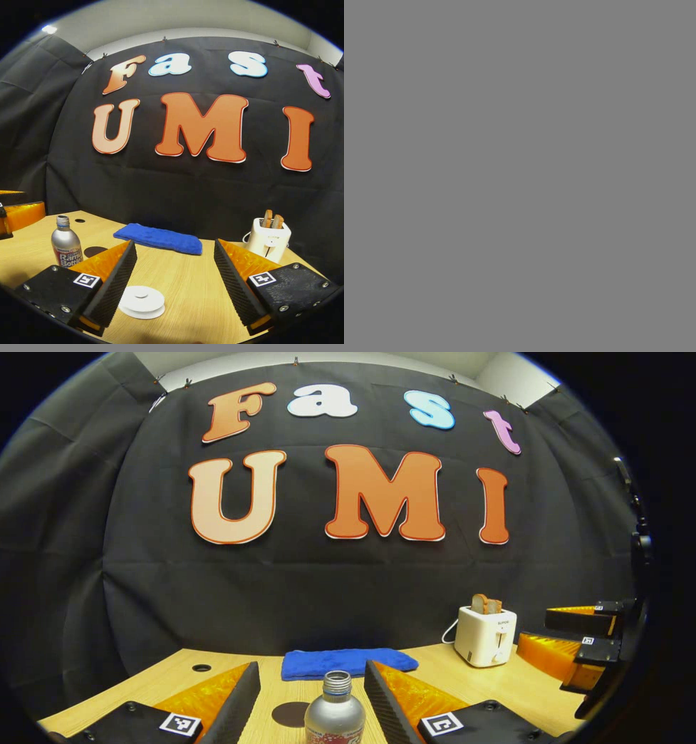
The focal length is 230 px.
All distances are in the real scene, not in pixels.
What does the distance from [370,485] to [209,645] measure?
0.725 meters

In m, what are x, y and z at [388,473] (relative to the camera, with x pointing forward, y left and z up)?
(0.655, -0.131, 0.256)

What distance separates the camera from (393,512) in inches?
25.45

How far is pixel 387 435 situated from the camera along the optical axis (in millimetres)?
669

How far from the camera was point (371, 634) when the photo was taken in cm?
62.1

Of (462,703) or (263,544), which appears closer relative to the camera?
(462,703)

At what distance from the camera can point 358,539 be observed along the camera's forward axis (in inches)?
24.96

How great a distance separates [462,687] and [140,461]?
124.5cm

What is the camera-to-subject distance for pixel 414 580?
65.4 centimetres

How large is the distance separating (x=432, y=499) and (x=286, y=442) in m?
0.489

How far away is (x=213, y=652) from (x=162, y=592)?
0.878 feet

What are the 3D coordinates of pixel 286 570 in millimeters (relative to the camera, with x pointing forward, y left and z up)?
(594, 166, -68)

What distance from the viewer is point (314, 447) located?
63.5cm

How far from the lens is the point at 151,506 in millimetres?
528

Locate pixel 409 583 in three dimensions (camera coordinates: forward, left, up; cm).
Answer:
(65.1, -18.3, -11.3)

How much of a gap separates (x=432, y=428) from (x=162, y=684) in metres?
1.208

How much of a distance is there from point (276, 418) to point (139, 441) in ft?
1.889

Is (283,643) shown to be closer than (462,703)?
No

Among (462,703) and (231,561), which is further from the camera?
(231,561)

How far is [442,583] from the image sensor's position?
2.194ft

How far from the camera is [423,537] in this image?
0.656m
